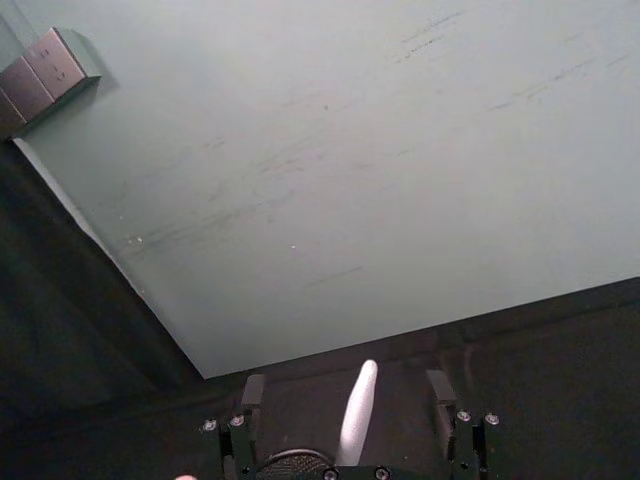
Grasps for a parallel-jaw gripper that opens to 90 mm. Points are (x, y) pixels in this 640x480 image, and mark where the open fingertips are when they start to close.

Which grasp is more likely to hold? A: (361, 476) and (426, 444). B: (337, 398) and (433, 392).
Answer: B

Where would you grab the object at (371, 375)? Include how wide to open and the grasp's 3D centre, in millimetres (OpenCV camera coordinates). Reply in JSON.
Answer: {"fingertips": [[347, 423], [409, 399]], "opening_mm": 29, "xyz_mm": [25, 74, 171]}

